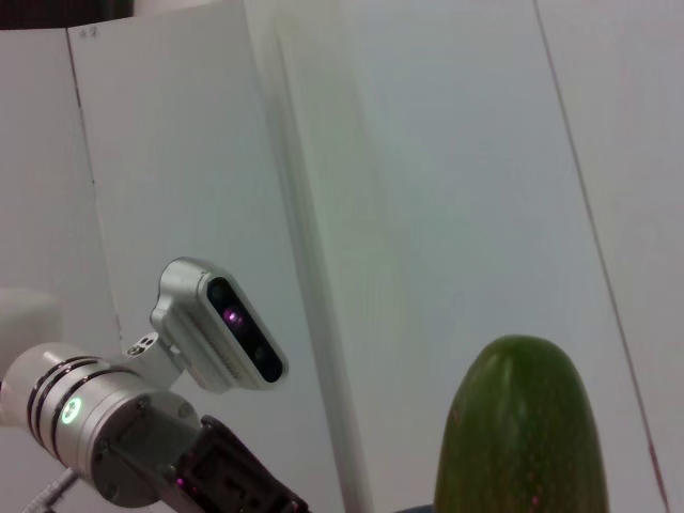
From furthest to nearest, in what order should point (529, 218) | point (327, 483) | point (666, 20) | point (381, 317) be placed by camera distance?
point (327, 483), point (381, 317), point (529, 218), point (666, 20)

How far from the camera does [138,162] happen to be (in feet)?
4.139

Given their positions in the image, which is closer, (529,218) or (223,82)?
(529,218)

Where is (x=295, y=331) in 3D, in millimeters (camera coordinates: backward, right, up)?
(-1206, -100, -137)

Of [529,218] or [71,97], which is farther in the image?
[71,97]

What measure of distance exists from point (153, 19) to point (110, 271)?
49.0cm

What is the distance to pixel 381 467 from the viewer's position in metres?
1.004

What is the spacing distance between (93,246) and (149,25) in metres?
0.440

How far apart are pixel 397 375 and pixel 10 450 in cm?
76.0

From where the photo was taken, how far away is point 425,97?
0.701 metres

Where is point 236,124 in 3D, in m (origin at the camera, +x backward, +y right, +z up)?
(-1.214, -0.210, 0.251)

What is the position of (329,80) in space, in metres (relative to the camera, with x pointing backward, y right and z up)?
(-0.912, -0.027, 0.250)

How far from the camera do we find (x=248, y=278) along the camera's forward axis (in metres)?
1.224

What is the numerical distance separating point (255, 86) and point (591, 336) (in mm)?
849

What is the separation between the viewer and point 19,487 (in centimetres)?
118.2

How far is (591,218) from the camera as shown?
1.702 feet

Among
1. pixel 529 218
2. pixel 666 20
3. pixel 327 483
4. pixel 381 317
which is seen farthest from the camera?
pixel 327 483

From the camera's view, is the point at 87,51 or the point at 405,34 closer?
the point at 405,34

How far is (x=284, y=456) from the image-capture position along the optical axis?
4.001 ft

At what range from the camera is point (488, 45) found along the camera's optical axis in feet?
1.944

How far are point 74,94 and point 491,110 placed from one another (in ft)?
3.183

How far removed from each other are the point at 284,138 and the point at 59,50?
1.693ft

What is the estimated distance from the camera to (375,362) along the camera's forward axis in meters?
0.954
